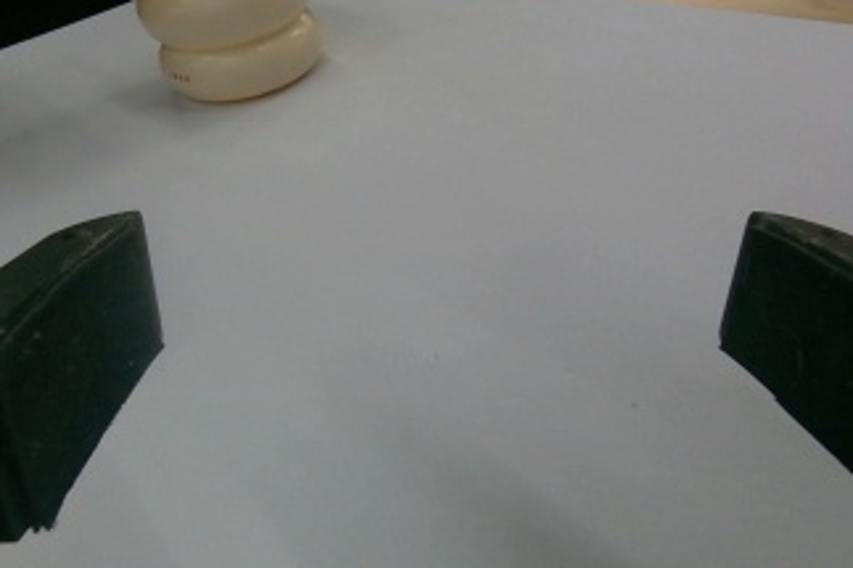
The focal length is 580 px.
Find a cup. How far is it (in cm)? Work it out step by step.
Location: (228, 22)
Endpoints: (141, 17), (310, 17)
Apparent size = 310 - 141 = 169 px
Actual size ~ 9.5 cm
Depth = focal length * actual size / apparent size = 580 * 9.5 / 169 = 32.6 cm
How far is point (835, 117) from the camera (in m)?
0.245
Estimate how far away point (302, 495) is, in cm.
15.2
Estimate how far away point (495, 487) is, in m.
0.145
